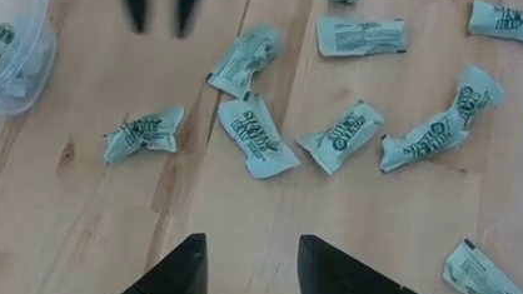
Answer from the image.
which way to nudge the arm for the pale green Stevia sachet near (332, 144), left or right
Right, as far as I can tell.
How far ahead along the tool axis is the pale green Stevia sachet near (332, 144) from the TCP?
14.5 cm or so.
